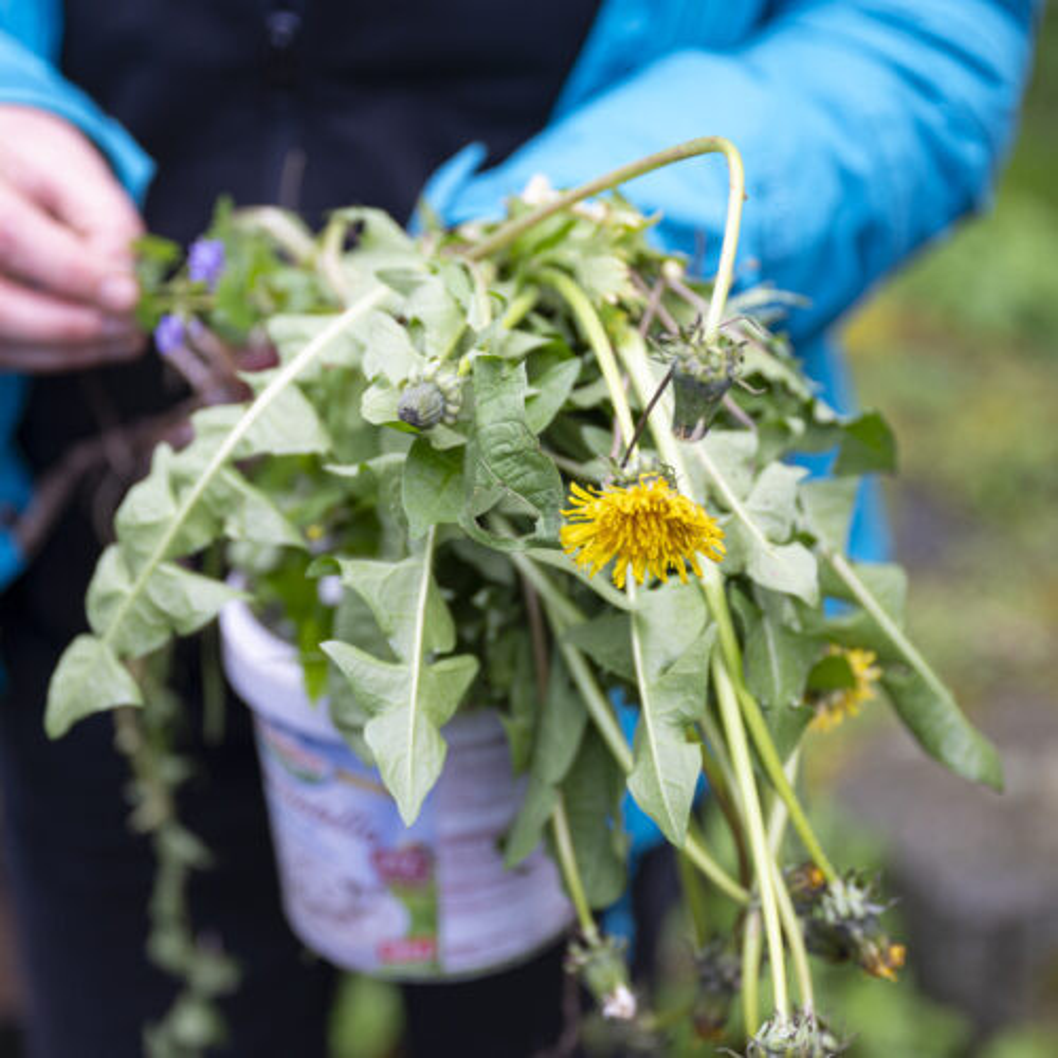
[request] Of the two, the dandelion bud at (701,384) and the green leaf at (193,496), which one is farther back?
[reply] The green leaf
[request] Of the two, the long green stem at (752,830) and the white plastic bucket, which one is farther back?
[reply] The white plastic bucket
[request] What would a ruler say the yellow dandelion flower at (640,530) is, lengthwise? No need to be exact.
[reply] Around 4 centimeters
[request] I want to know how far the dandelion bud at (701,384) is from the yellow dandelion flower at (640,530). No need to be exact.
[reply] Around 4 centimeters
[request] Determine whether the white plastic bucket or the dandelion bud at (701,384) is larger by longest dimension.
[reply] The white plastic bucket
